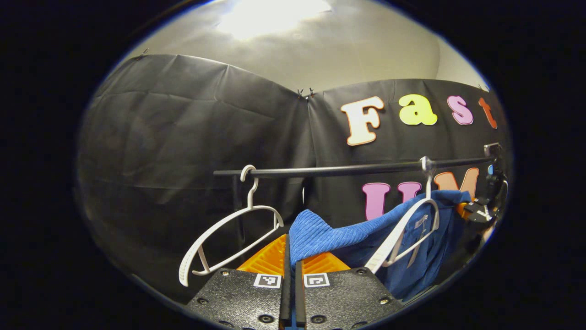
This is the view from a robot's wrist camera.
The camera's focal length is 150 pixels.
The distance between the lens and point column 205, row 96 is 0.461 m.
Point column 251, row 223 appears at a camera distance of 0.562 m.
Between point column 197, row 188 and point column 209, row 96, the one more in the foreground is point column 197, row 188.
